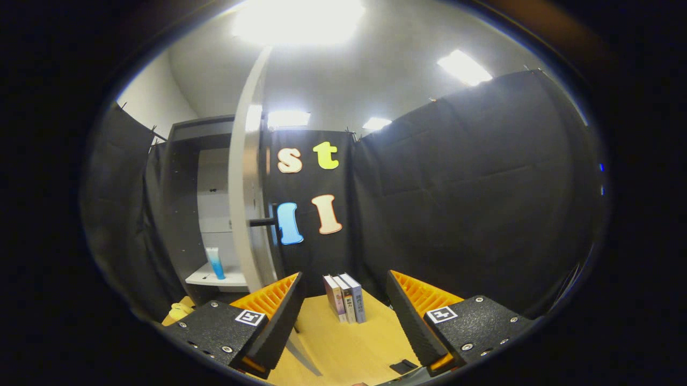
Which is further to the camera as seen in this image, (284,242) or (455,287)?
(284,242)

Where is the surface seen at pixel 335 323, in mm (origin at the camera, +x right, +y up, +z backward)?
(-51, -587, -557)

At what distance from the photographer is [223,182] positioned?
0.659 m

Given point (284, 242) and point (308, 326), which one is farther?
point (284, 242)

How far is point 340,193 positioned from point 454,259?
89.5 cm

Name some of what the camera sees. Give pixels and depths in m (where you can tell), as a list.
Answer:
- wooden bench (343, 343)
- blue tube (216, 264): 0.423 m
- cabinet (185, 177)

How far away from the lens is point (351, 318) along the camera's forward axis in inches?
21.26

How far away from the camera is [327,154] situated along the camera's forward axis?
4.388 feet

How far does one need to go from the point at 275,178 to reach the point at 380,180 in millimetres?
718

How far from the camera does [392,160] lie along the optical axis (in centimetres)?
106.5

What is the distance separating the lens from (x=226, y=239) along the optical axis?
0.627 meters

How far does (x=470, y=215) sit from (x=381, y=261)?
0.646 meters

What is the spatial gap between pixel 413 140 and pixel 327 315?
3.792 feet

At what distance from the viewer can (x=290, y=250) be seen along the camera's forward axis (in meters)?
1.036

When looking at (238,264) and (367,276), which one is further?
(367,276)

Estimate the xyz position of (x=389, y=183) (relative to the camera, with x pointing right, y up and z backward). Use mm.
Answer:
(265, 117, -1072)

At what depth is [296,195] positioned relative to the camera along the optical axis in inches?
45.69

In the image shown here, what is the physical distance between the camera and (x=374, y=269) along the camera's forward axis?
108.8 centimetres
